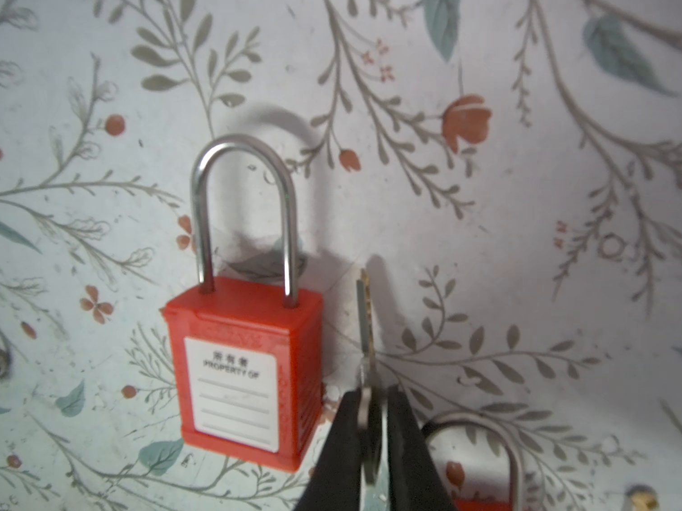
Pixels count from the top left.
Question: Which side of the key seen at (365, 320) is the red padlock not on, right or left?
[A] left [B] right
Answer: [B] right

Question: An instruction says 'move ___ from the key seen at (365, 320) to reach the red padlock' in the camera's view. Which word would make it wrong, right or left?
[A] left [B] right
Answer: [B] right

